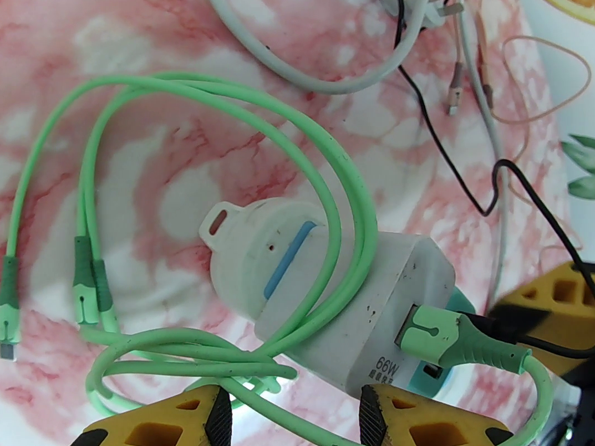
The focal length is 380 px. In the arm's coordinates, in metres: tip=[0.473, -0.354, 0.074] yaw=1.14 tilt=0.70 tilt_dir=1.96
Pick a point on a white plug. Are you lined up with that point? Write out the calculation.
White plug: pixel (337, 341)
Spot straight below the gripper: (269, 385)
Gap right in the image: about 0.016 m
Gap up in the image: about 0.013 m
Image right, in the arm's axes = (cos(yaw), sin(yaw)) = (cos(1.14), sin(1.14)) = (0.418, 0.909)
Image up, in the arm's axes = (-sin(yaw), cos(yaw)) = (-0.909, 0.418)
Move = gap right * image right + gap up * image up = 0.016 * (0.418, 0.909) + 0.013 * (-0.909, 0.418) = (-0.005, 0.020) m
Goal = tip + move = (0.473, -0.354) + (-0.005, 0.020) = (0.468, -0.334) m
Distance to move = sqrt((-0.005)^2 + 0.020^2) = 0.021 m
Lined up (within 0.02 m)? 0.021 >= 0.02, so no
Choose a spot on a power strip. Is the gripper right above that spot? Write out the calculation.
Power strip: pixel (252, 258)
Spot straight below the gripper: (269, 385)
Gap right in the image: about 0.010 m, ignoring height (the point only appears left of the landing spot because of the viewpoint)
Gap up in the image: about 0.032 m
Image right, in the arm's axes = (cos(yaw), sin(yaw)) = (cos(1.14), sin(1.14)) = (0.418, 0.909)
Image up, in the arm's axes = (-sin(yaw), cos(yaw)) = (-0.909, 0.418)
Move = gap right * image right + gap up * image up = 0.010 * (0.418, 0.909) + 0.032 * (-0.909, 0.418) = (-0.025, 0.022) m
Goal = tip + move = (0.473, -0.354) + (-0.025, 0.022) = (0.448, -0.332) m
Distance to move = sqrt((-0.025)^2 + 0.022^2) = 0.033 m
Lined up (within 0.02 m)? 0.033 >= 0.02, so no
